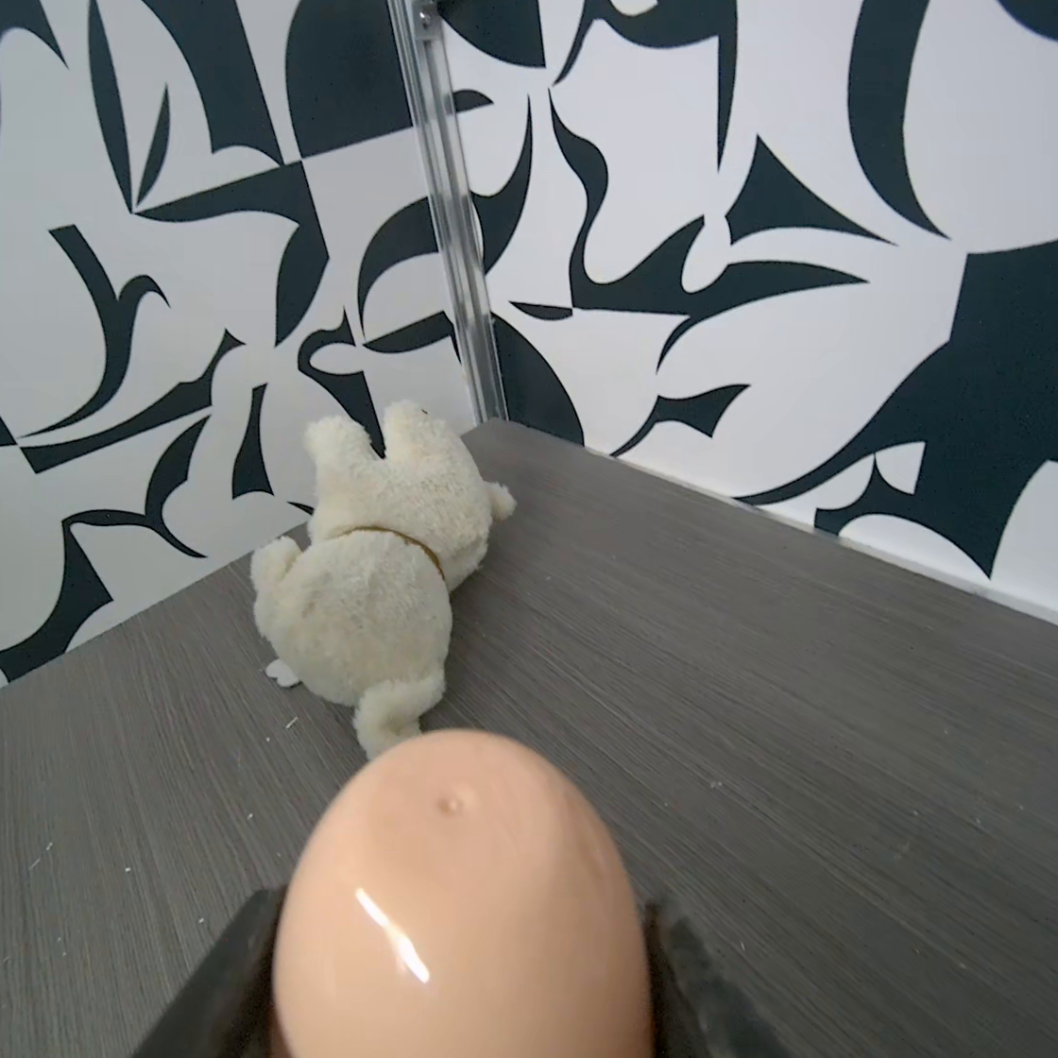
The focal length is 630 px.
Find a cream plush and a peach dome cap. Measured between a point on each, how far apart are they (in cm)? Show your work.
Cream plush: at (386, 579), depth ≈ 38.8 cm
Peach dome cap: at (453, 921), depth ≈ 6.9 cm
Gap in the image plane ≈ 6.2 cm
Depth gap = 38.8 − 6.9 = 31.9 cm
Straight-line distance = √(gap in the image plane² + depth gap²) = √(6.2² + 31.9²) = 32.5 cm
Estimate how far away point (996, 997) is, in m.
0.239
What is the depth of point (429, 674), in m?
0.389
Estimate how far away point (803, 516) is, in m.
0.516
